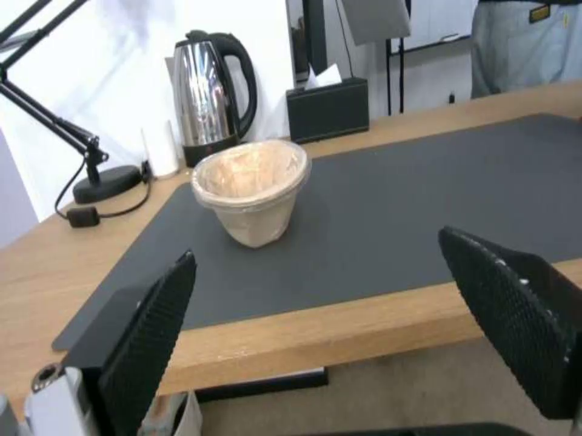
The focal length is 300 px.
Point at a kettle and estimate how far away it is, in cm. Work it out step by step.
Position in the image: (211, 125)
Edges: (174, 102), (256, 86)
Apparent size = √((256 − 174)² + (102 − 86)²) = 84 px
Real size ≈ 20.1 cm
Depth = focal length × real size / apparent size = 300 × 20.1 / 84 = 71.8 cm
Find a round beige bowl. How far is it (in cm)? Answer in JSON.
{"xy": [249, 182], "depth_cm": 45.1}
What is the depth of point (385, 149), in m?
0.578
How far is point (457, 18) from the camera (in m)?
2.419
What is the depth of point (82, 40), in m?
0.780
